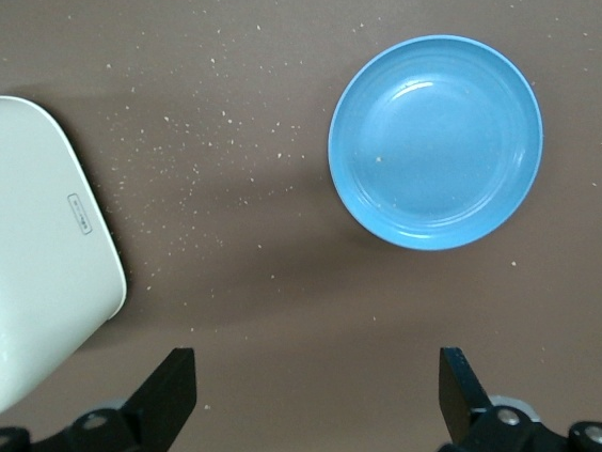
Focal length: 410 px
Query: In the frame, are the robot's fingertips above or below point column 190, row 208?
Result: below
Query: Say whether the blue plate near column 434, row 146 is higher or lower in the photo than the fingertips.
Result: higher
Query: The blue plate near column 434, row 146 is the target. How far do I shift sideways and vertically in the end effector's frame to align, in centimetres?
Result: right: 9.6 cm, then up: 9.2 cm
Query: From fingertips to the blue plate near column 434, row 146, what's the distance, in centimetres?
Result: around 27.6 cm
